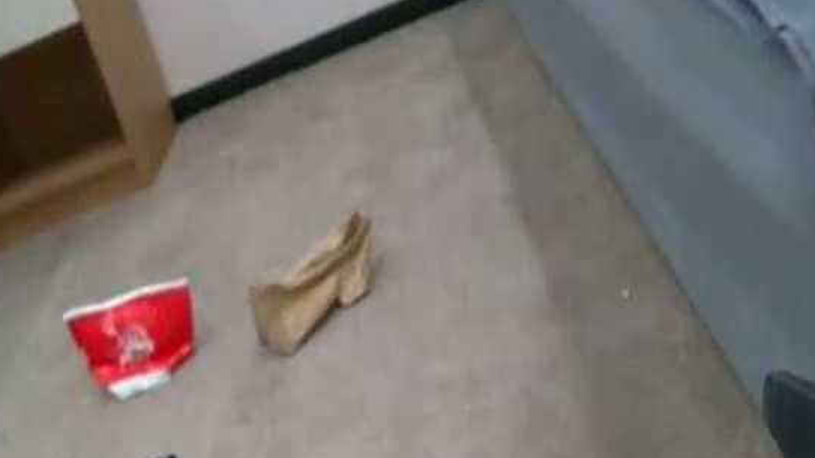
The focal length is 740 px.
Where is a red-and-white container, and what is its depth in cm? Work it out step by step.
Position in the image: (135, 337)
Edge pixels: (86, 358), (193, 324)
Size in the image = √((193 − 86)² + (358 − 324)²) = 112 px
True size ≈ 14.1 cm
Distance from the camera = focal length × true size ÷ size in the image = 740 × 14.1 ÷ 112 = 93.2 cm
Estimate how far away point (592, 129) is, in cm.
90.6
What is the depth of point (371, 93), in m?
1.480
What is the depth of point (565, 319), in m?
0.776
